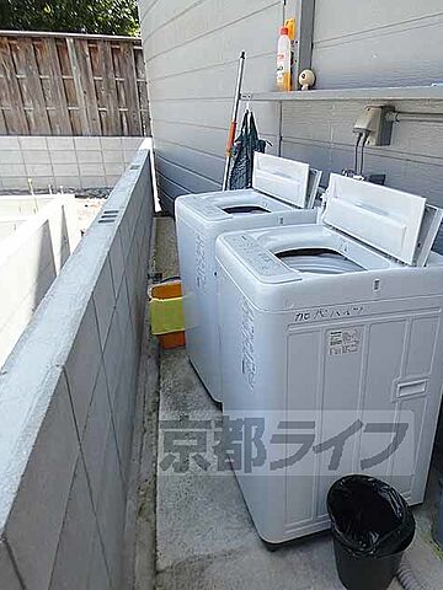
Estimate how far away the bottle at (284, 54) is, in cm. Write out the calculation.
Edges: (284, 25), (283, 91)
Real span ≈ 29.8 cm
Apparent span = √((284 − 283)² + (91 − 25)²) = 66 px
Focal length ≈ 430 px
Distance = focal length × real span / apparent span = 430 × 29.8 / 66 = 194.2 cm
